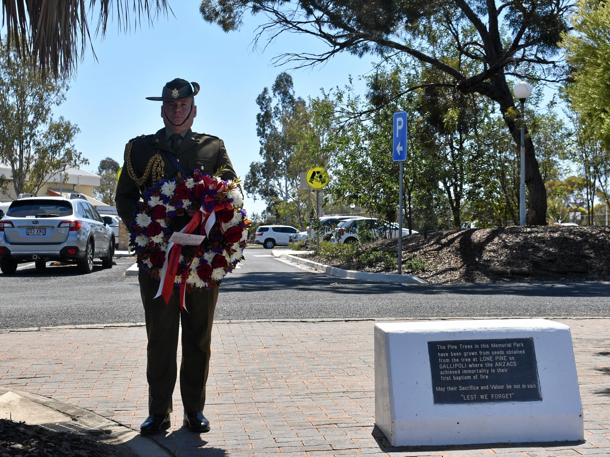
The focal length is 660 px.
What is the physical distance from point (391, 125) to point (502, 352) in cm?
1678

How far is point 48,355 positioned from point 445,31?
1895cm

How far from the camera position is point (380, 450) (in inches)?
147

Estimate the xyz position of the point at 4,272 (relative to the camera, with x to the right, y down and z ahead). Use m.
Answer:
(-7.17, 1.06, 15.65)

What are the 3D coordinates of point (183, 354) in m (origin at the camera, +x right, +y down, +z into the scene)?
(-0.77, 0.80, 4.17)

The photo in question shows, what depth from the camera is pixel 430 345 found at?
12.8ft

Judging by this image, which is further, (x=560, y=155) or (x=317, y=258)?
(x=560, y=155)

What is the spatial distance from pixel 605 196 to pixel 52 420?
114 feet

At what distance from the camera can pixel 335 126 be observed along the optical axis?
19999 millimetres

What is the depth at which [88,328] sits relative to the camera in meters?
7.54

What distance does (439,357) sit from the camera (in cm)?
389

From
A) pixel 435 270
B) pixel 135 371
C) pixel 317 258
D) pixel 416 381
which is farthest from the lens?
pixel 317 258

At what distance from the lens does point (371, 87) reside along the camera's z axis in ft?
64.2

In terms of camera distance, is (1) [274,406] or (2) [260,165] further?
(2) [260,165]

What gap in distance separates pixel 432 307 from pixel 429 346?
17.8ft

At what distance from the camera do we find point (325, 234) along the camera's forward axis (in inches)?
916

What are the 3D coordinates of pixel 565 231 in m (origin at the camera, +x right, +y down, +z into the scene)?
(6.22, 0.06, 15.86)

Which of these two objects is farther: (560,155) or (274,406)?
(560,155)

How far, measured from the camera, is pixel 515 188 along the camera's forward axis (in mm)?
25612

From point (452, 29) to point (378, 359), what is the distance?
17.1 metres

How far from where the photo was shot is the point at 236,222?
391 centimetres

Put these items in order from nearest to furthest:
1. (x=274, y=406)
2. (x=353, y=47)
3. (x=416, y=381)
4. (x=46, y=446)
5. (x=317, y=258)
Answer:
1. (x=46, y=446)
2. (x=416, y=381)
3. (x=274, y=406)
4. (x=353, y=47)
5. (x=317, y=258)

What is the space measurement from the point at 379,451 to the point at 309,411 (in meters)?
0.85
